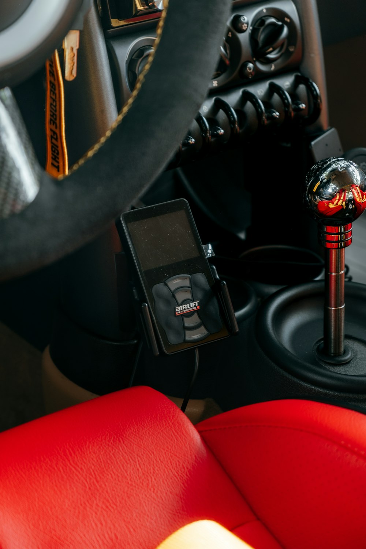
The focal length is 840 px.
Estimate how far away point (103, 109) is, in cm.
75.9
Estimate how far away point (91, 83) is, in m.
0.759
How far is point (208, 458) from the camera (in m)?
0.646
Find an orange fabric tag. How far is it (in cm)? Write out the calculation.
Location: (55, 119)
Opposite edges: (54, 52), (56, 177)
Size in pixels = √((56 − 54)² + (177 − 52)²) = 125 px
Real size ≈ 8.7 cm
Depth = focal length × real size / size in pixels = 840 × 8.7 / 125 = 58.5 cm
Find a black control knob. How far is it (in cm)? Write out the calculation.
Location: (269, 39)
Opposite edges: (265, 62), (272, 17)
Size in pixels = √((272 − 265)² + (62 − 17)²) = 46 px
Real size ≈ 4.7 cm
Depth = focal length × real size / size in pixels = 840 × 4.7 / 46 = 85.8 cm
